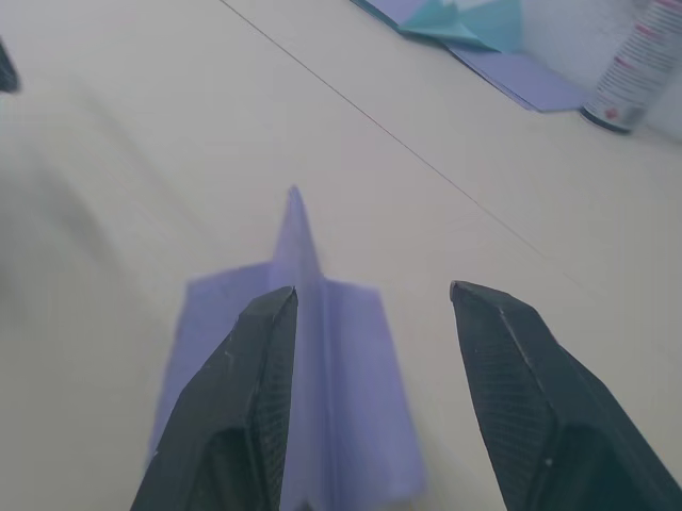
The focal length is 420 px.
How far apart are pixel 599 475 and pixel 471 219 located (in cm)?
23.8

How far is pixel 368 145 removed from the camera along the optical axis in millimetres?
312

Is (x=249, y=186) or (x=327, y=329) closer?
(x=327, y=329)

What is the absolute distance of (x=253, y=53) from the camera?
377 millimetres

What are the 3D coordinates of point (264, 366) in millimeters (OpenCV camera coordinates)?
(-12, 18, 66)

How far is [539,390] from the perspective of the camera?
2.37 inches

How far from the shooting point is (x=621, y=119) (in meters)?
0.496

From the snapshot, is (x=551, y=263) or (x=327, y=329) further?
(x=551, y=263)

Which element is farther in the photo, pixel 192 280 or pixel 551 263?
pixel 551 263

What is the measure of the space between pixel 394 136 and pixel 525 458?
0.977 feet

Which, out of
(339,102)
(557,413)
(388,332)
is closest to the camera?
(557,413)

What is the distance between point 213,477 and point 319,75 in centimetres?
37.7

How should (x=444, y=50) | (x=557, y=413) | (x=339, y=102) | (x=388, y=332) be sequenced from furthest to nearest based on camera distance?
(x=444, y=50) > (x=339, y=102) > (x=388, y=332) > (x=557, y=413)

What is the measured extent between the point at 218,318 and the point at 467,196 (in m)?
0.206

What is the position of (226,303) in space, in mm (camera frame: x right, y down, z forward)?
(-47, 21, 171)

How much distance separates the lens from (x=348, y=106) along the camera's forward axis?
0.349m

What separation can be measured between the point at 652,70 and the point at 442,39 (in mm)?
244

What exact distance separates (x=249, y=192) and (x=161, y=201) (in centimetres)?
4.7

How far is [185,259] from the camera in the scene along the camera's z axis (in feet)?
0.630

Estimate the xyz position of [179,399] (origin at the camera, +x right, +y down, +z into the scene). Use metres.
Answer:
(-0.024, 0.022, 0.062)

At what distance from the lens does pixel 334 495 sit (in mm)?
127

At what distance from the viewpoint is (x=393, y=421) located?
0.151 meters

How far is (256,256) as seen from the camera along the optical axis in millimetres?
203
